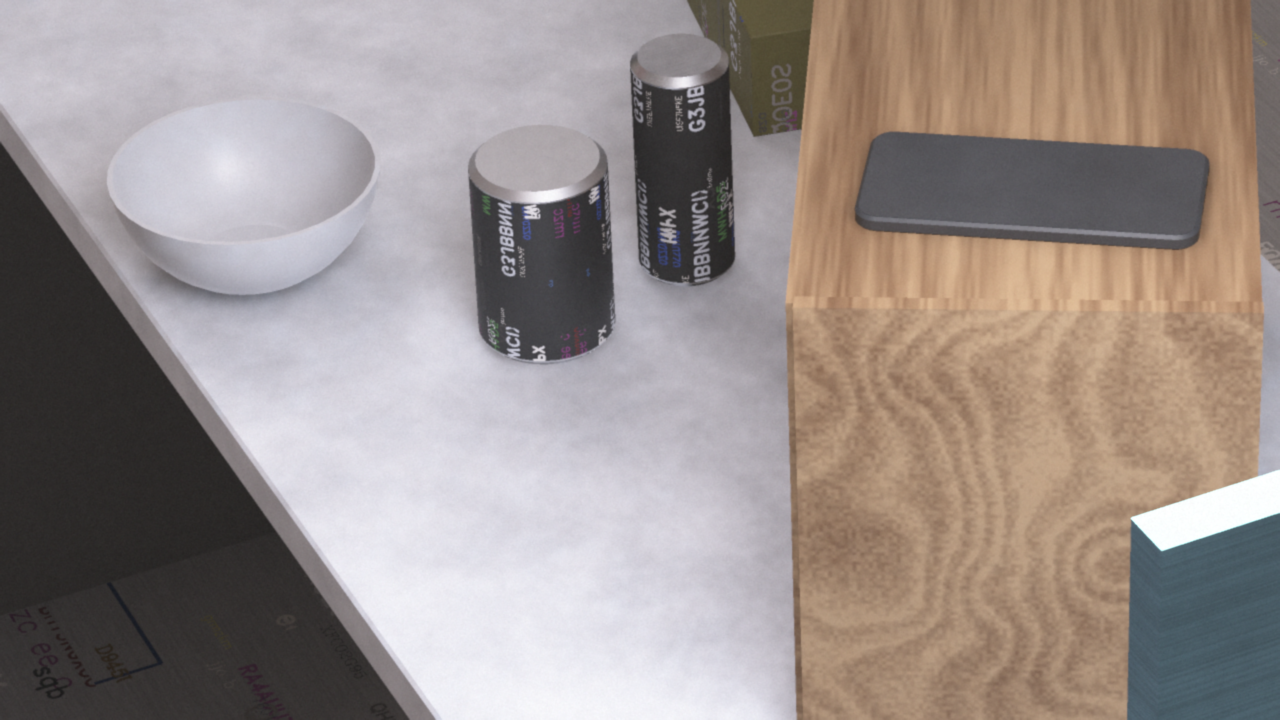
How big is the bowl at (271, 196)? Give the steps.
Actual span ~ 14.9 cm
Edges: (110, 196), (374, 196)
Span in pixels = 374 - 110 = 264 px
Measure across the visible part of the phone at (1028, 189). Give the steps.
Actual span ~ 16.0 cm
Edges: (862, 179), (1204, 200)
Span in pixels = sqrt((1204 - 862)**2 + (200 - 179)**2) = 343 px
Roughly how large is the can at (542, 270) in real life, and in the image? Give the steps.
Actual span ~ 12.7 cm
Edges: (535, 125), (547, 363)
Span in pixels = sqrt((547 - 535)**2 + (363 - 125)**2) = 238 px
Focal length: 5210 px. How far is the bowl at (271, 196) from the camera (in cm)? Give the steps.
Depth = focal length * actual span / span in pixels = 5210 * 14.9 / 264 = 294.0 cm
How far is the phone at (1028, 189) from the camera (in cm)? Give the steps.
Depth = focal length * actual span / span in pixels = 5210 * 16.0 / 343 = 243.0 cm
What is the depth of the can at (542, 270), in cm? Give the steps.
Depth = focal length * actual span / span in pixels = 5210 * 12.7 / 238 = 278.0 cm
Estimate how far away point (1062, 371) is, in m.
2.374
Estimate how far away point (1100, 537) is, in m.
2.426
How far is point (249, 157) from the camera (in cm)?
291.9
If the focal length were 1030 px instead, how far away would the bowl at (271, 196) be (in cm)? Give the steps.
Depth = focal length * actual span / span in pixels = 1030 * 14.9 / 264 = 58.1 cm
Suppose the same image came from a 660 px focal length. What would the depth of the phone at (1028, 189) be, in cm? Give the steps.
Depth = focal length * actual span / span in pixels = 660 * 16.0 / 343 = 30.8 cm
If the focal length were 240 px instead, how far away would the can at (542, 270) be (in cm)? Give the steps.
Depth = focal length * actual span / span in pixels = 240 * 12.7 / 238 = 12.8 cm
